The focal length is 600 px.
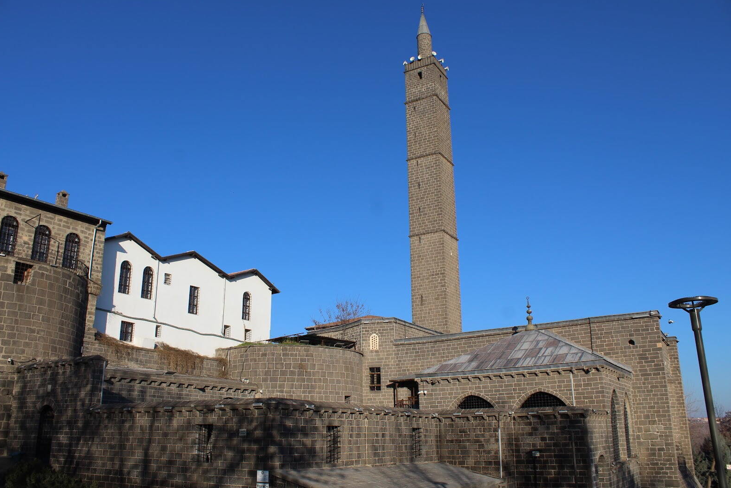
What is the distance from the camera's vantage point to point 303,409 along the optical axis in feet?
54.4

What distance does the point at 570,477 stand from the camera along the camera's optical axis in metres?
20.4

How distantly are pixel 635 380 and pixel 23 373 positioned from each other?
2566cm

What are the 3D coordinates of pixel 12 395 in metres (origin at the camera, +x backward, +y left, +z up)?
(-22.17, 13.00, -5.58)

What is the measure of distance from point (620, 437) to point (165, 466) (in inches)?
710

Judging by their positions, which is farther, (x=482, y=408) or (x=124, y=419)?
(x=482, y=408)

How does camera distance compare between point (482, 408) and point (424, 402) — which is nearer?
point (482, 408)

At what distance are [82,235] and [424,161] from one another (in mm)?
22871

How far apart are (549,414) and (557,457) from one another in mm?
1449

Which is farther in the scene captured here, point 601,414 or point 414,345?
point 414,345

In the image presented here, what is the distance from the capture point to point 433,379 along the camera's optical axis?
26597mm

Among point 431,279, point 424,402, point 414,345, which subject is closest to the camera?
point 424,402

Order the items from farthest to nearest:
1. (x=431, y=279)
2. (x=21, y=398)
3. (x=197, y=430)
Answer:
(x=431, y=279), (x=21, y=398), (x=197, y=430)

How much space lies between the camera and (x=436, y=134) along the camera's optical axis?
42.1 metres

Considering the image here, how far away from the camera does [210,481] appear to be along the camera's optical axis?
16.1 m

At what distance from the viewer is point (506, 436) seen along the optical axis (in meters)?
21.8

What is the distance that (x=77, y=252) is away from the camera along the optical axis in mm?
28596

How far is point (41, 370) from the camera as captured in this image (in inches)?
840

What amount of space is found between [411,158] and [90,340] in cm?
2480

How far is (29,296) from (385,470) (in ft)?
49.7

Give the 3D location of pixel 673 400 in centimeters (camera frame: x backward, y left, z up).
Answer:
(-3155, -1619, -821)

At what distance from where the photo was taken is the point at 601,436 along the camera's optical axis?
853 inches

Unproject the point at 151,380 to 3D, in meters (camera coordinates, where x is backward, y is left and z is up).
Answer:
(-22.92, 8.15, -5.18)
